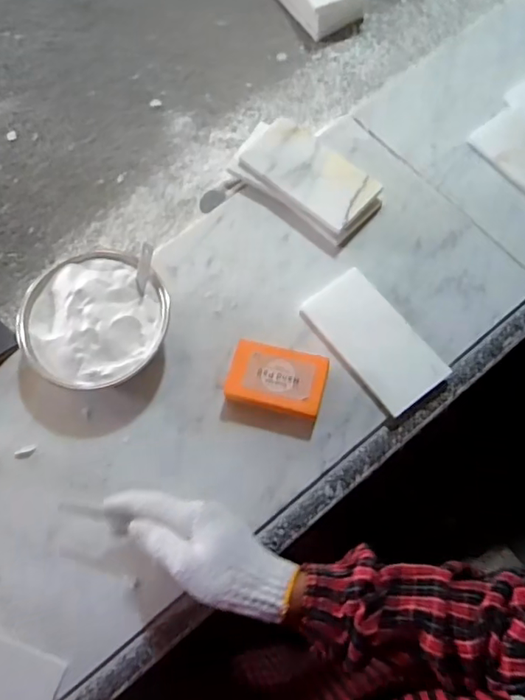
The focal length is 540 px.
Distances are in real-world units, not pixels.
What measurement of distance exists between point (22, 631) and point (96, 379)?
0.779 ft

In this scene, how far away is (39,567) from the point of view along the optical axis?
51.0 centimetres

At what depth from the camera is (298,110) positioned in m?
0.68

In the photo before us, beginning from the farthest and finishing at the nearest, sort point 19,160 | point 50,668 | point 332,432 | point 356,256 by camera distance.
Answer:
point 19,160
point 356,256
point 332,432
point 50,668

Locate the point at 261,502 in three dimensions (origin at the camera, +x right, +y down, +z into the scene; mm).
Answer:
(-1, 145, 515)

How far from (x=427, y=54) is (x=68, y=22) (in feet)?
1.61

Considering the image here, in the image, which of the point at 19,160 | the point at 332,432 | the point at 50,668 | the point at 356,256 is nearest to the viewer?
the point at 50,668

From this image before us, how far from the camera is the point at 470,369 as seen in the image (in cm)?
55.7

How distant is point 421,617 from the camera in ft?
1.27

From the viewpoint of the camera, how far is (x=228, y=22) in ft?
2.42

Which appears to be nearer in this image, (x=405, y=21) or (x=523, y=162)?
(x=523, y=162)

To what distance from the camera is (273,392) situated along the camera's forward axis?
519mm

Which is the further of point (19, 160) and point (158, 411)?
point (19, 160)

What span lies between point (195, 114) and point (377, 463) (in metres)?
0.47

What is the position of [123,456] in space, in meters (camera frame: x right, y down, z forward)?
(-0.138, 0.106, 0.539)

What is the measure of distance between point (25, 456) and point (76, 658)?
19.3 centimetres

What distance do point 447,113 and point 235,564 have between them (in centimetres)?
56.6

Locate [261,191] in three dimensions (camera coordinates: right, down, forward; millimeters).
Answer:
(-1, -181, 621)

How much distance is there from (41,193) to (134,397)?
0.955 ft

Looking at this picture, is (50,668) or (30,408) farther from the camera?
(30,408)

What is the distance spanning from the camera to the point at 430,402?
0.55 meters

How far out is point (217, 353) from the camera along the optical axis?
560 mm

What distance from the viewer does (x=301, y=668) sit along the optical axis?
0.56 metres
